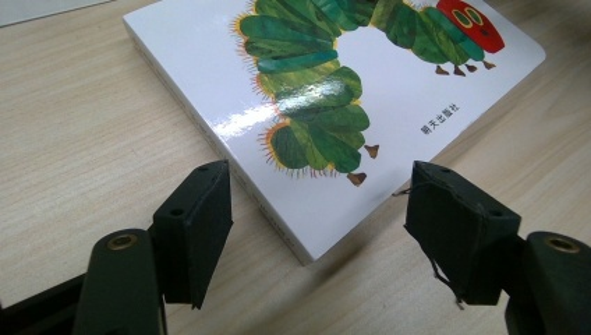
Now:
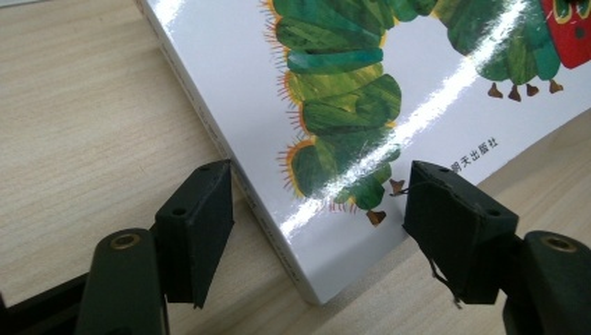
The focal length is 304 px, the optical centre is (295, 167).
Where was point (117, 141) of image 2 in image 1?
[112, 128]
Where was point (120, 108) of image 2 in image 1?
[115, 100]
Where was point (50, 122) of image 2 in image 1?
[55, 114]
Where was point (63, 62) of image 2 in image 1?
[66, 64]
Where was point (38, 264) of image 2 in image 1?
[42, 235]
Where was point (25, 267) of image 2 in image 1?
[31, 237]
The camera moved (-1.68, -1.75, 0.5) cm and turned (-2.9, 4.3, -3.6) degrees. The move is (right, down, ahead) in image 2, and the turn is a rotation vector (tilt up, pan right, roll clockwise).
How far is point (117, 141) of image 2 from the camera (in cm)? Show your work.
Match in image 1: (112, 128)
Lens distortion: small
Corrected for the turn = (112, 128) rotated by (2.9, -4.3, 3.6) degrees = (81, 97)
Disparity in y = 97 - 141 = -44 px
Pixels from centre = 97 - 167 = -70 px
Depth = (focal length * move down - pixels from centre * move ahead) / disparity = (304 * (-1.75) - (-70) * 0.5) / (-44) = (-532 - (-35)) / (-44) = -497 / (-44) = 11.3 cm
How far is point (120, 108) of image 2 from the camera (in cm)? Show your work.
Match in image 1: (115, 100)
Lens distortion: small
Corrected for the turn = (115, 100) rotated by (2.9, -4.3, 3.6) degrees = (85, 67)
Disparity in y = 67 - 108 = -41 px
Pixels from centre = 67 - 167 = -100 px
Depth = (focal length * move down - pixels from centre * move ahead) / disparity = (304 * (-1.75) - (-100) * 0.5) / (-41) = (-532 - (-50)) / (-41) = -482 / (-41) = 11.8 cm
